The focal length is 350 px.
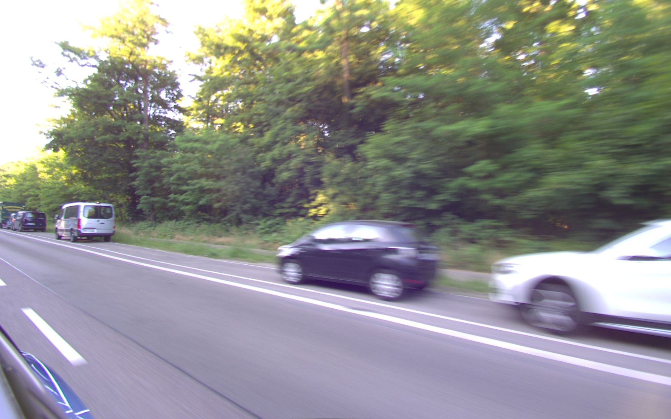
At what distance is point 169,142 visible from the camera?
30.8 metres

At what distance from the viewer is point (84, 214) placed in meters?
20.4

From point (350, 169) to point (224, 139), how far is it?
968 cm

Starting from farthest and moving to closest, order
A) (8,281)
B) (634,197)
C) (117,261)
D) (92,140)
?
(92,140), (117,261), (634,197), (8,281)

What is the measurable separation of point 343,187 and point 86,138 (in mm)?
24919

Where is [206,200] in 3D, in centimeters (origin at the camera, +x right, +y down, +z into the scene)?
(-817, -51, 2290)

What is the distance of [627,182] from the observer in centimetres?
856

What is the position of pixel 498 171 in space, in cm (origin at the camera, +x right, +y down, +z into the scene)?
(553, -116, 1143)

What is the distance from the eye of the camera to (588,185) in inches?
350

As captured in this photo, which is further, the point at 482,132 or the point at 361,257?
the point at 482,132

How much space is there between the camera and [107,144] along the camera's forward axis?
1293 inches

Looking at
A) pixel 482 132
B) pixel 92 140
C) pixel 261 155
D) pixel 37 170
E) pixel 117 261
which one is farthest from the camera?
pixel 37 170

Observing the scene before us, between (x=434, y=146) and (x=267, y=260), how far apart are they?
8143mm

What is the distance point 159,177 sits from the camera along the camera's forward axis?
28999 millimetres

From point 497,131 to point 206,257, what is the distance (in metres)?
12.0

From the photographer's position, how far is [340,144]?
18699mm

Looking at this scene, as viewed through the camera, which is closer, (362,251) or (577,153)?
(362,251)

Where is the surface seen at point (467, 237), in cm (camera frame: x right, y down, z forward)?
(475, 99, 1208)

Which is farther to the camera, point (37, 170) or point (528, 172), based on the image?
point (37, 170)

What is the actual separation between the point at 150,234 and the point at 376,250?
25292mm

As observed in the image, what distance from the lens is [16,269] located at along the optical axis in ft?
33.2

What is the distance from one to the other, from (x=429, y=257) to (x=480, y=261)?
16.0ft

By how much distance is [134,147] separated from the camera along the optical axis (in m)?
31.2
